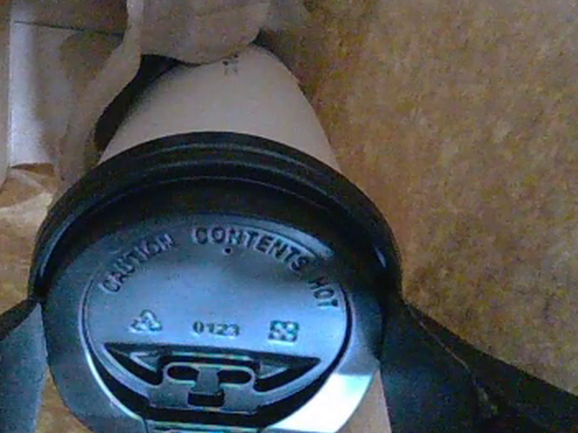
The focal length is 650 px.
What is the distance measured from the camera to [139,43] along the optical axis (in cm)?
19.3

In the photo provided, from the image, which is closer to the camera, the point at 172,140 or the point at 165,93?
the point at 172,140

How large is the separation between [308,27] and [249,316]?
0.467ft

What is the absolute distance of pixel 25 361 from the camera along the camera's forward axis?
11.5 cm

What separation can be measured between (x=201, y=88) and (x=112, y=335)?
0.074 meters

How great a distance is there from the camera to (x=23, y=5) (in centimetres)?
21.6

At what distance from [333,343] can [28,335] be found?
0.060m

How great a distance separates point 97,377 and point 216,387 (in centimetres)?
2.5

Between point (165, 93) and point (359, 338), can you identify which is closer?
point (359, 338)

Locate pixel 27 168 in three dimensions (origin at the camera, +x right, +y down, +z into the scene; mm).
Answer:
(-103, -19, 246)

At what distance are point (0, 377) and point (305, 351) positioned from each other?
60 millimetres

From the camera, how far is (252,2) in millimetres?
209

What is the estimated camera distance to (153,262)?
0.119m

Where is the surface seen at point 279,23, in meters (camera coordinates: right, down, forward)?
(-0.004, -0.069, 0.233)

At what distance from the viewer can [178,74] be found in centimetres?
19.0

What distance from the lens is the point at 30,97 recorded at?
23.5 cm

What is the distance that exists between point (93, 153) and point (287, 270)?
9.9cm

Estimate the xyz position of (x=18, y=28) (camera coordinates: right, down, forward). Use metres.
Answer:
(-0.096, -0.067, 0.221)

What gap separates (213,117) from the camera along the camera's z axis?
0.146m

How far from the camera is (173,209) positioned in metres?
0.113
